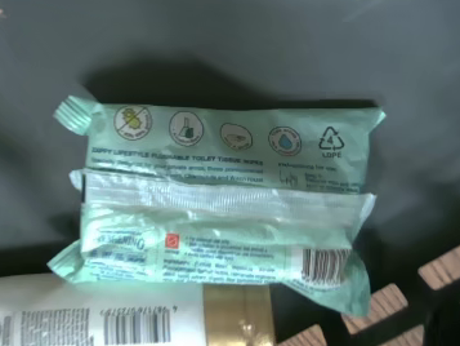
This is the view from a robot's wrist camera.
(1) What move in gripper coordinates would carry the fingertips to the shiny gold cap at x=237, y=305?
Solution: right by 0.6 in / down by 1.6 in / forward by 1.8 in
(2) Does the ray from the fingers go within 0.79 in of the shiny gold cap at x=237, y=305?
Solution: no
